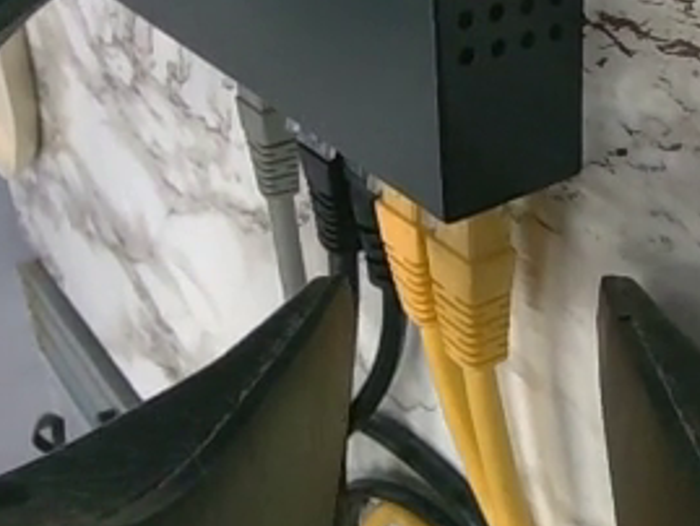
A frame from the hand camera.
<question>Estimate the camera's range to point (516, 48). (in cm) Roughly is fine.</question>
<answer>approximately 13 cm</answer>
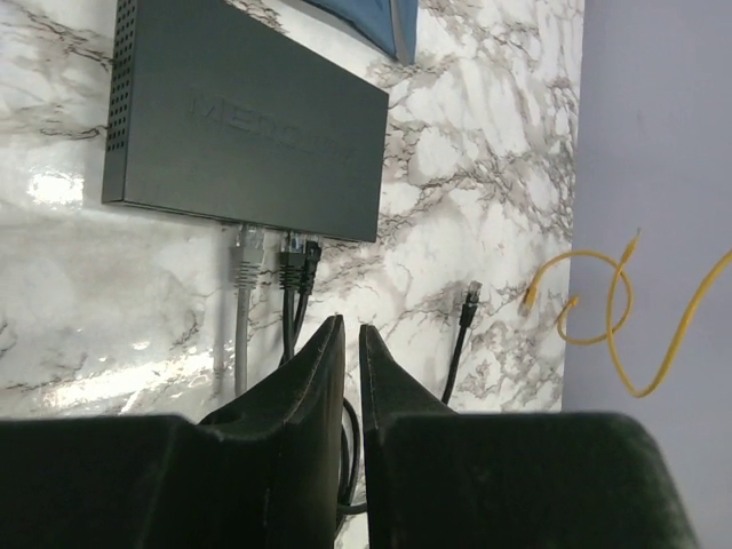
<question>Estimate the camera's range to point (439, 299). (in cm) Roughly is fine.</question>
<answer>approximately 41 cm</answer>
